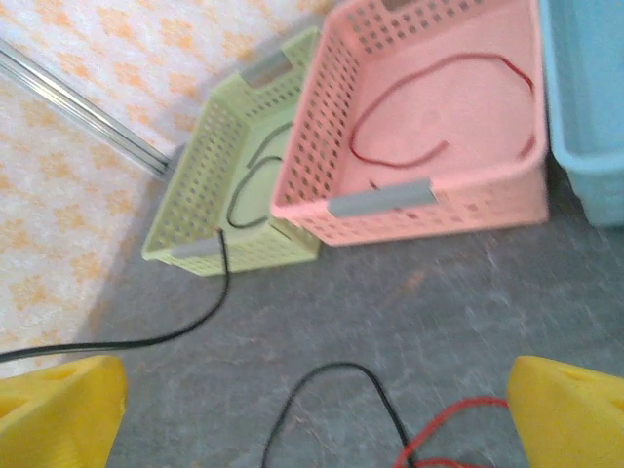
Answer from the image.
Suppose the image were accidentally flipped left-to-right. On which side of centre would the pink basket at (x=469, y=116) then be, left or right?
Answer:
left
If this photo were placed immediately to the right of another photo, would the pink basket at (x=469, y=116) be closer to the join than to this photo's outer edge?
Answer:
no
